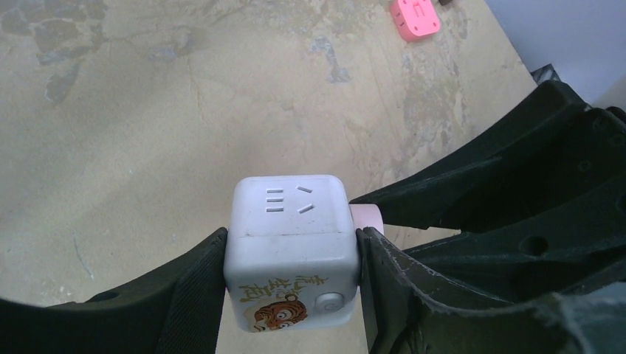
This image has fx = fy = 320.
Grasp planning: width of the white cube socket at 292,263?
Close to 5.3 centimeters.
